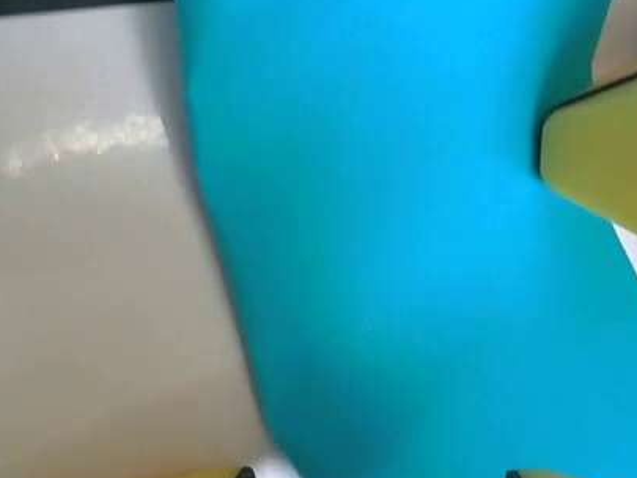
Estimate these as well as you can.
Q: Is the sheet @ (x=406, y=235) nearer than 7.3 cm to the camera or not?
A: no
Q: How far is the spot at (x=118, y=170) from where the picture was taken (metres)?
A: 0.081 m
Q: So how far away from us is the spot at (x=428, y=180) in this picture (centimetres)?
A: 10.9 cm
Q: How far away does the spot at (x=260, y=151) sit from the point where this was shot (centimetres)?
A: 9.1 cm
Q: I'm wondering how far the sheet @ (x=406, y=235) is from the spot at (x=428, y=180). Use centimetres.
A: 1.1 cm
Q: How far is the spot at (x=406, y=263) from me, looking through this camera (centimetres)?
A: 10.9 cm
